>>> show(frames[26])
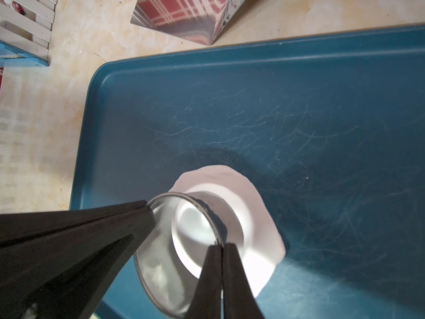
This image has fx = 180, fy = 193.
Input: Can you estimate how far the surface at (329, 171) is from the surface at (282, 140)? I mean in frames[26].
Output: 1.5 in
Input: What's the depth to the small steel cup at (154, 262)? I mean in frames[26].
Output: 5.2 in
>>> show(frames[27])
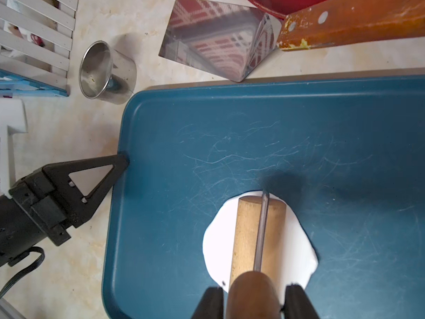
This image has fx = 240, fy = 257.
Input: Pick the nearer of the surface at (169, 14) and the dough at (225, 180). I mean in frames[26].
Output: The dough at (225, 180)
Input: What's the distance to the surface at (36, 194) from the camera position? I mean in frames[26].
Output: 12.6 in
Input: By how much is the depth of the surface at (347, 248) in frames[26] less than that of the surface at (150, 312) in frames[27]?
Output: 6.7 in
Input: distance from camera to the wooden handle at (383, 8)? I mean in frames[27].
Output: 4.0 in
